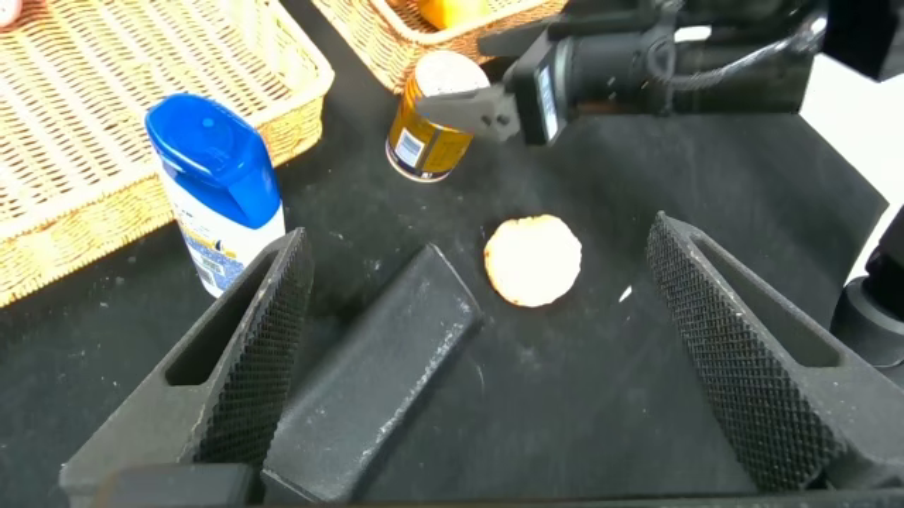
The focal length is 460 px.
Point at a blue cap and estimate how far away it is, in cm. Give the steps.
Position in the image: (208, 146)
Edge pixels: (189, 190), (244, 121)
Size in pixels = sqrt((244 - 189)**2 + (190 - 121)**2) = 88 px
Actual size ~ 3.6 cm
Depth = focal length * actual size / size in pixels = 460 * 3.6 / 88 = 18.8 cm
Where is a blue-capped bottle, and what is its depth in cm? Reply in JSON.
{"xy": [218, 178], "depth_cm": 17.5}
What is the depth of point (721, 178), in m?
0.54
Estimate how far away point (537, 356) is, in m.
0.37
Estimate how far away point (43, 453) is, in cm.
24.6
